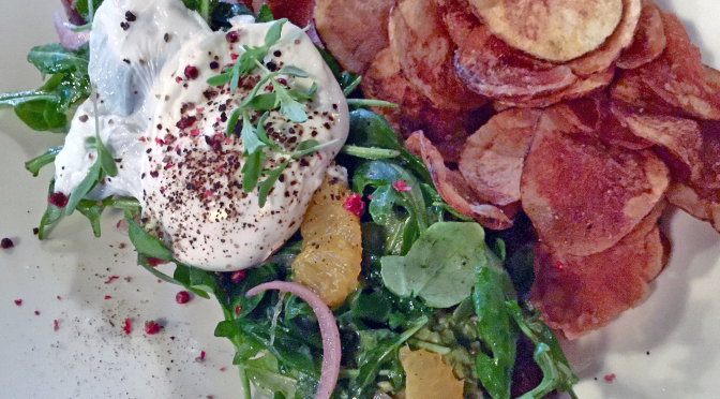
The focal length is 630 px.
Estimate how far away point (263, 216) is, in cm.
21.2
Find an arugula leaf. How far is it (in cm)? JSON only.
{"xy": [438, 264], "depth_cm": 21.6}
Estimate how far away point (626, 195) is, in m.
0.21
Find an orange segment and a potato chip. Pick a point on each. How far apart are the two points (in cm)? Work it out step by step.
Orange segment: pixel (329, 245), depth ~ 21.3 cm
Potato chip: pixel (586, 188), depth ~ 21.4 cm
Offset across the image ~ 9.0 cm
Depth offset = 21.4 - 21.3 = 0.1 cm
Straight-line distance = sqrt(offset across the image**2 + depth offset**2) = sqrt(9.0**2 + 0.1**2) = 9.0 cm
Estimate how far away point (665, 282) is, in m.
0.22
